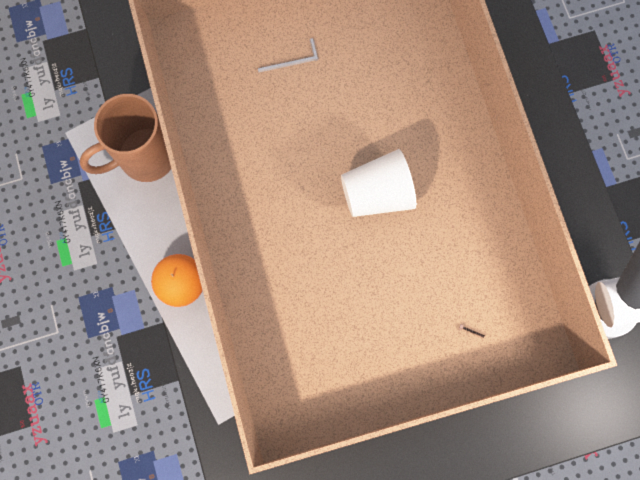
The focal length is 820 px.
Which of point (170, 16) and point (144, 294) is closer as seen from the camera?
point (170, 16)

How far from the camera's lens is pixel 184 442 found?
175.6 centimetres

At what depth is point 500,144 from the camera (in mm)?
1035

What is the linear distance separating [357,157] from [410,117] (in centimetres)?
8.7

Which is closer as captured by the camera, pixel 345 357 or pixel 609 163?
pixel 345 357

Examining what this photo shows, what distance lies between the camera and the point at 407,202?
969 millimetres

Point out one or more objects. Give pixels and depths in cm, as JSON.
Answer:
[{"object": "mug", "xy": [128, 133], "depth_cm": 104.3}, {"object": "cup", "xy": [380, 186], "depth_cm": 95.9}, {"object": "hex key", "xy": [294, 62], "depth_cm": 106.4}]

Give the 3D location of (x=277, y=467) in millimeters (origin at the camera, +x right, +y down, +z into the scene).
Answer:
(-50, 266, 960)

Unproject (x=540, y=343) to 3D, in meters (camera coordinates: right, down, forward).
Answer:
(0.265, 0.124, 0.981)

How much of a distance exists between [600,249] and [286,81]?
45.0cm

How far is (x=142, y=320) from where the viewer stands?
71.52 inches

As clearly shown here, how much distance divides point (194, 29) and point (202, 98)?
9.8 cm

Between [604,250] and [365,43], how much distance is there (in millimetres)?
403

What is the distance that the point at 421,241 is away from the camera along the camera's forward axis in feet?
3.322

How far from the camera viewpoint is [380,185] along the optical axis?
0.958 metres

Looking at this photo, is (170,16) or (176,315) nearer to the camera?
(176,315)

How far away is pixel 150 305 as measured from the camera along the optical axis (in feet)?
5.983

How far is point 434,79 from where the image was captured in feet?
3.477
